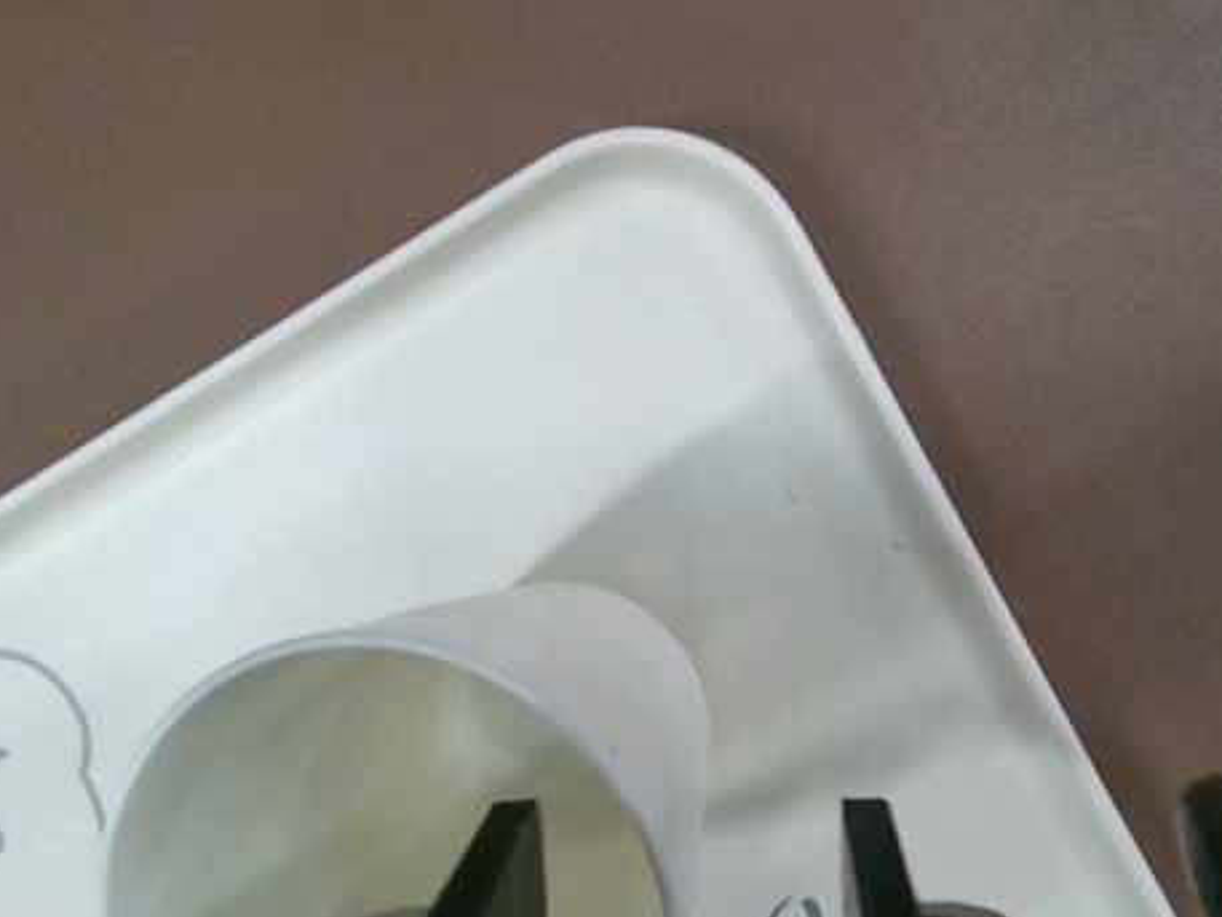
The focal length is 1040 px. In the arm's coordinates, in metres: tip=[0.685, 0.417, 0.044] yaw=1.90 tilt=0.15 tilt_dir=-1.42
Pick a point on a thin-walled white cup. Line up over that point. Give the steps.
Thin-walled white cup: pixel (311, 790)
Spot straight below the gripper: (722, 770)
Gap right in the picture ≈ -0.064 m
Gap up in the picture ≈ 0.007 m
Picture right, in the arm's axes = (cos(yaw), sin(yaw)) = (cos(1.90), sin(1.90)) = (-0.323, 0.946)
Picture up, in the arm's axes = (-sin(yaw), cos(yaw)) = (-0.946, -0.323)
Move = gap right × picture right + gap up × picture up = -0.064 × (-0.323, 0.946) + 0.007 × (-0.946, -0.323) = (0.014, -0.063) m
Goal = tip + move = (0.685, 0.417) + (0.014, -0.063) = (0.699, 0.354) m
Distance to move = √(0.014² + (-0.063)²) = 0.065 m
Lined up before moving (within 0.02 m)? 0.065 ≥ 0.02, so no
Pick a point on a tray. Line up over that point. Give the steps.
Tray: pixel (608, 380)
Spot straight below the gripper: (722, 770)
Gap right in the picture ≈ -0.022 m
Gap up in the picture ≈ 0.074 m
Picture right, in the arm's axes = (cos(yaw), sin(yaw)) = (cos(1.90), sin(1.90)) = (-0.323, 0.946)
Picture up, in the arm's axes = (-sin(yaw), cos(yaw)) = (-0.946, -0.323)
Move = gap right × picture right + gap up × picture up = -0.022 × (-0.323, 0.946) + 0.074 × (-0.946, -0.323) = (-0.063, -0.045) m
Goal = tip + move = (0.685, 0.417) + (-0.063, -0.045) = (0.622, 0.372) m
Distance to move = √((-0.063)² + (-0.045)²) = 0.077 m
Lined up before moving (within 0.02 m)? 0.077 ≥ 0.02, so no
